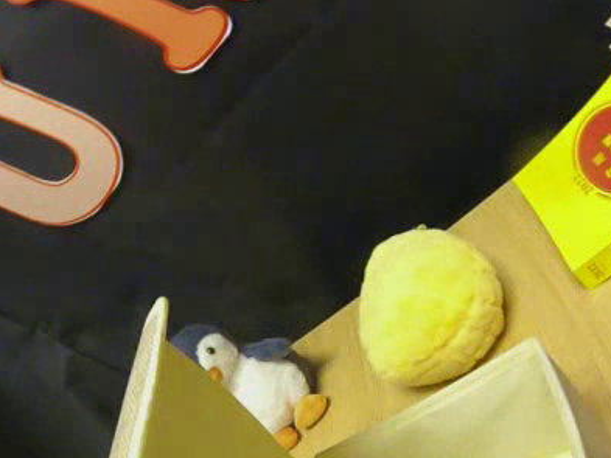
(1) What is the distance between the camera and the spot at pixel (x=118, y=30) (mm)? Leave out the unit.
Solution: 629
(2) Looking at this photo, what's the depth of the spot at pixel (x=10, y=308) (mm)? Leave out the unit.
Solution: 946
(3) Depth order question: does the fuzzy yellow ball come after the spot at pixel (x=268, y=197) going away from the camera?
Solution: No
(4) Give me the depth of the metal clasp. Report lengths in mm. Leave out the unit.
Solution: Not found
